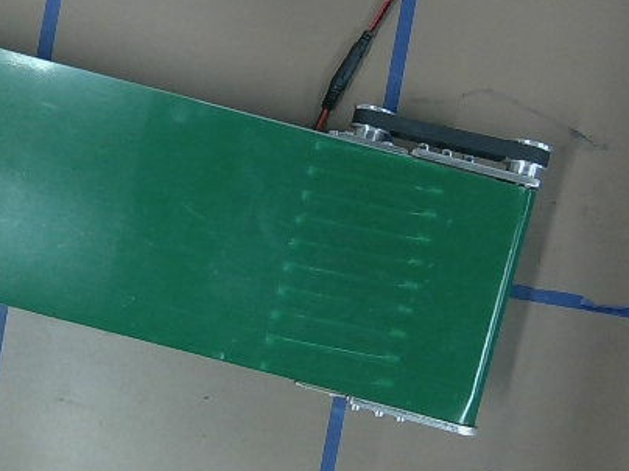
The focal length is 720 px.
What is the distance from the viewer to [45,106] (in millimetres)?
438

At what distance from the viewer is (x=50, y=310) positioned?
1.437 ft

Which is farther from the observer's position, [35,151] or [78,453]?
[78,453]

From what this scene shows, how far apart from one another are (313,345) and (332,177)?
0.339ft

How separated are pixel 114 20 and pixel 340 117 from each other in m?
0.172

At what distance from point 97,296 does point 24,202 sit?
73 millimetres

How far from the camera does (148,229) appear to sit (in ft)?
1.441

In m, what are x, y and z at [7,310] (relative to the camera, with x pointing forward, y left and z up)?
(0.504, 0.217, -0.053)

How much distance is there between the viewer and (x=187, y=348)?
43.8cm

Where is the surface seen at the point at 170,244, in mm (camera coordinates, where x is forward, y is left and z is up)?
(439, 88, -6)

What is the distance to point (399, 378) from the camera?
440 mm

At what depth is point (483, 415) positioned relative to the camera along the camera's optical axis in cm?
50.9

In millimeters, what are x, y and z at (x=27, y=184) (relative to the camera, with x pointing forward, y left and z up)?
(438, 176, 31)

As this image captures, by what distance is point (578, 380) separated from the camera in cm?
51.0

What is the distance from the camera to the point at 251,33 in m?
0.504

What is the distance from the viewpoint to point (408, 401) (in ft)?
1.443

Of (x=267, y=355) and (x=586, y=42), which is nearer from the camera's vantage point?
(x=267, y=355)

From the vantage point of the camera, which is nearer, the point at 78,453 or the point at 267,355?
the point at 267,355

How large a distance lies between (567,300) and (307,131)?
224 millimetres

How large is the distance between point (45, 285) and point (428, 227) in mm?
237

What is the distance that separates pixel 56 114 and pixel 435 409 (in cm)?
29.4
